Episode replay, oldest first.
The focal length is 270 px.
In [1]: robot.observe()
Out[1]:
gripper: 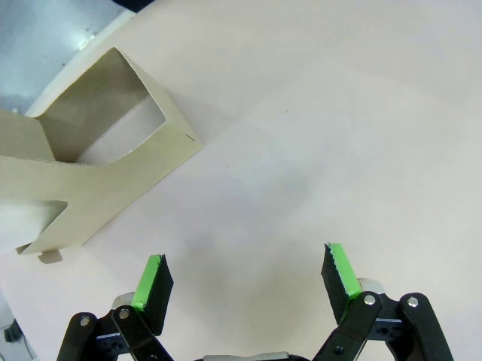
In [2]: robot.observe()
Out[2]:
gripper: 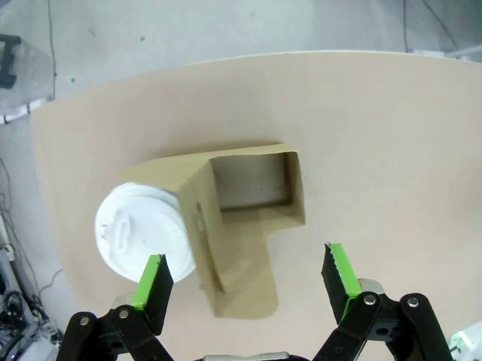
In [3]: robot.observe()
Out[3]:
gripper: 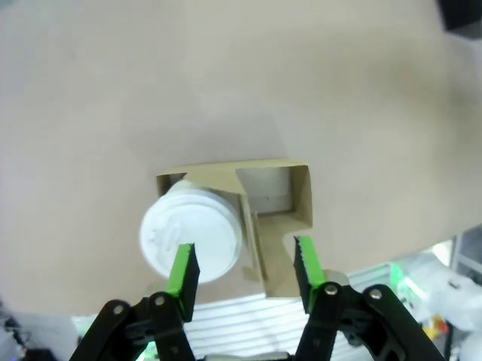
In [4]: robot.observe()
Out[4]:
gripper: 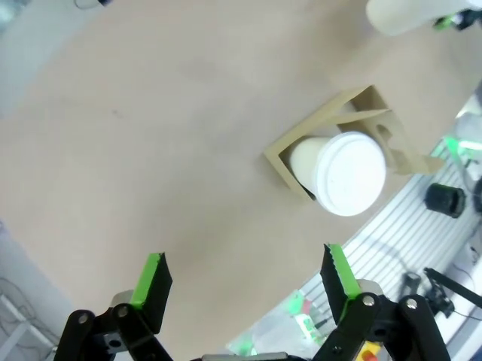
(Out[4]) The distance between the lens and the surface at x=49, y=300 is 1243 mm.
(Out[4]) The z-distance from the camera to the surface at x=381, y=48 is 425 mm.
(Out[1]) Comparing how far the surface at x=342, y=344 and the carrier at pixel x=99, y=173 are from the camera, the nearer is the surface at x=342, y=344.
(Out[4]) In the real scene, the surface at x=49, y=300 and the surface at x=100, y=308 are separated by 1286 mm, point to point.
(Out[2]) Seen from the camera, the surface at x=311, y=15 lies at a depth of 1066 mm.
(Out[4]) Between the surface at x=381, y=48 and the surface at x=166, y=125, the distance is 417 mm.
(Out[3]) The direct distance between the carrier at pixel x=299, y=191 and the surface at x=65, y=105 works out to 378 mm.
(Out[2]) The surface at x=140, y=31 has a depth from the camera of 1085 mm.
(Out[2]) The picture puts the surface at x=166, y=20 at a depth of 1077 mm.
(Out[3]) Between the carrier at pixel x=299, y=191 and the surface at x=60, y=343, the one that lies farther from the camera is the surface at x=60, y=343.
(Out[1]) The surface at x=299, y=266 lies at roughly 227 mm from the camera.
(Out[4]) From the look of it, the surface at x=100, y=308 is 425 mm from the camera.
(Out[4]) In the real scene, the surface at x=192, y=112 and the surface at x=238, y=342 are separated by 555 mm, point to point.
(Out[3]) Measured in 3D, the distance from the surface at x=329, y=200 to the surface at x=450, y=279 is 461 mm.
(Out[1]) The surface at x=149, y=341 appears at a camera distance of 75 mm.
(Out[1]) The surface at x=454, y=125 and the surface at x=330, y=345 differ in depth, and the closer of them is the surface at x=330, y=345.
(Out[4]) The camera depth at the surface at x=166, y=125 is 398 mm.
